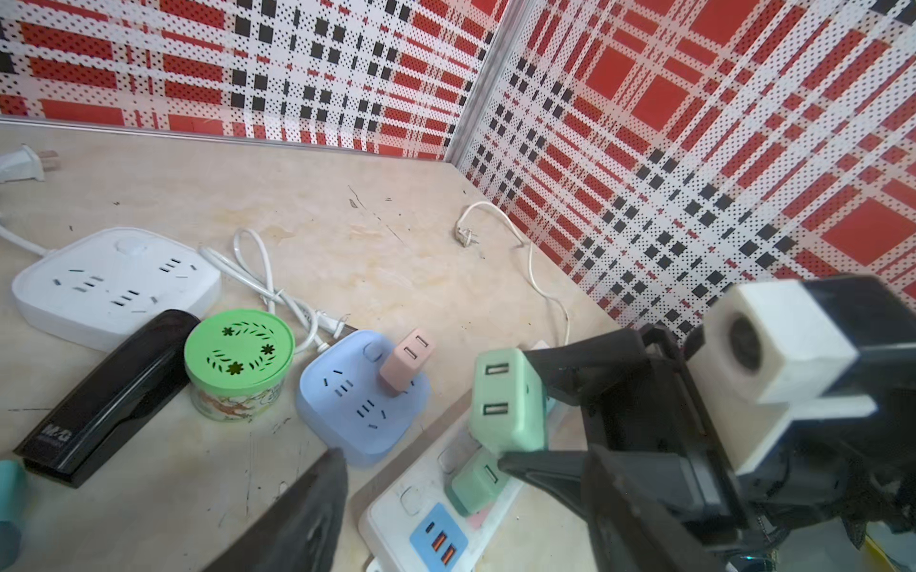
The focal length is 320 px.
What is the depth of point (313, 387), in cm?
26.3
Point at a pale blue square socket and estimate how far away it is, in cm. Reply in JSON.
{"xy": [357, 396], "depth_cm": 27.5}
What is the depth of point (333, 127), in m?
0.649
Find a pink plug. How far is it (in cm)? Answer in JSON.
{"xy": [406, 366], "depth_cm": 26.5}
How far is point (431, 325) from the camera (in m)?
0.415
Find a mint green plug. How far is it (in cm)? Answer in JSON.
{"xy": [508, 401], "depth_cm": 14.3}
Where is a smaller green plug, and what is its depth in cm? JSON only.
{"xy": [478, 483], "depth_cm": 22.7}
